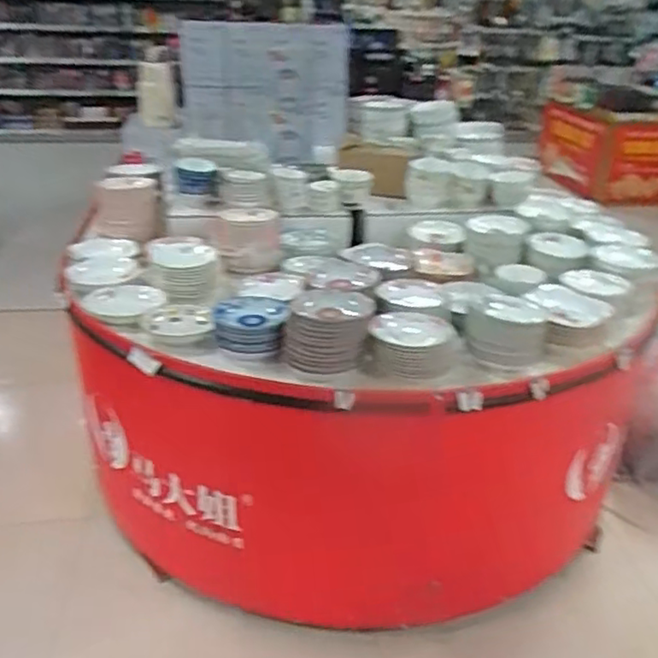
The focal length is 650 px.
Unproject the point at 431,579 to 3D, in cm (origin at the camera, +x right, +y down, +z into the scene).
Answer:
(26.0, 63.8, 164.4)

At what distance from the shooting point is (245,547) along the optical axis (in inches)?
63.54

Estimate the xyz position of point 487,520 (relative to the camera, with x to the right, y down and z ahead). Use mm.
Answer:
(390, 472, 1588)

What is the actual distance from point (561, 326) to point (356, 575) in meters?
0.802

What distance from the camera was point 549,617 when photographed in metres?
1.798

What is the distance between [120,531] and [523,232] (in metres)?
1.519

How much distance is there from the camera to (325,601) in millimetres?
1665

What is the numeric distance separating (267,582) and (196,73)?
78.25 inches

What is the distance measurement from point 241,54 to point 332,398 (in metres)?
1.571

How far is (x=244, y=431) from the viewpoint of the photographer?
144.2 centimetres

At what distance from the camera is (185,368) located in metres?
1.393

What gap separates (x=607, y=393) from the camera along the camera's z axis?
1679 mm

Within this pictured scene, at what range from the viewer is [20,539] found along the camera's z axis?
1941mm

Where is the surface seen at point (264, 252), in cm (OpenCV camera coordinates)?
(-18.7, -22.1, 186.8)

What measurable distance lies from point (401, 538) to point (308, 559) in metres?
0.239

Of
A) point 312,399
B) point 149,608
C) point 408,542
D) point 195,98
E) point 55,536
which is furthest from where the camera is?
point 195,98

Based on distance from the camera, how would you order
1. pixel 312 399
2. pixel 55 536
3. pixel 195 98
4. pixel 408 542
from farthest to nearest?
pixel 195 98, pixel 55 536, pixel 408 542, pixel 312 399

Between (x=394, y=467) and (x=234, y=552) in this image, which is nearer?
(x=394, y=467)

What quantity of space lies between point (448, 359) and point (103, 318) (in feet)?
2.679

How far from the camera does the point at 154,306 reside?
1640mm

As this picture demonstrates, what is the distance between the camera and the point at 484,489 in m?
1.530

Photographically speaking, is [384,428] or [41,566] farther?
[41,566]

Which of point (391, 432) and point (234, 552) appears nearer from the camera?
point (391, 432)
